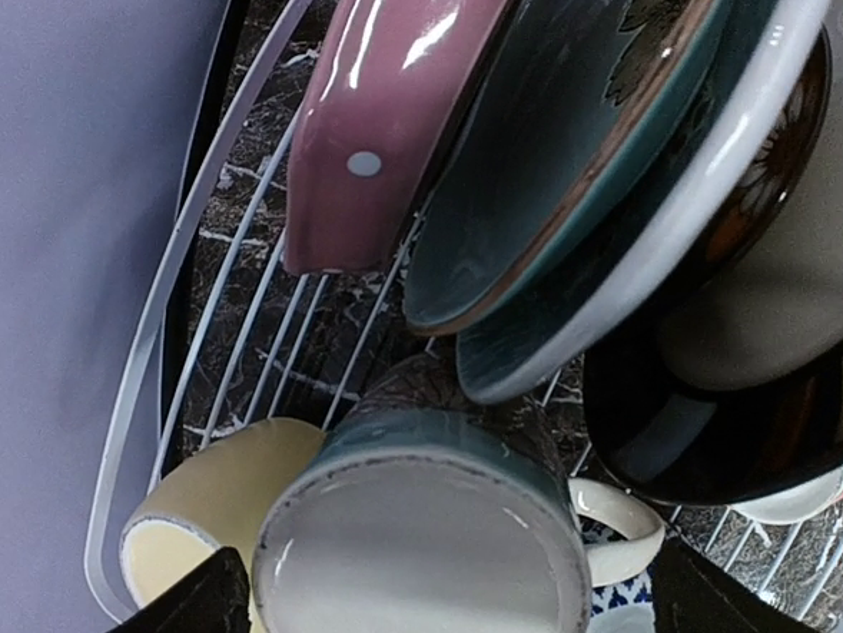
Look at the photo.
To measure how far the yellow mug at (209, 509) is from the gripper, holding the tape's zero end at the yellow mug at (209, 509), which way would the tape run as seen from the camera, right or left?
Right.
For the slowest grab of the black plate at (757, 393), should the gripper parked at the left or right edge of the picture be used?
Left.
Measuring each object's horizontal distance from the right edge of the image, which is closer, the upturned cream mug at (424, 560) or the yellow mug at (209, 509)?
The upturned cream mug.
If the camera focused exactly on the upturned cream mug at (424, 560), would the yellow mug at (209, 509) be blurred because it lies in front of the focus or behind the focus?
Behind the focus.
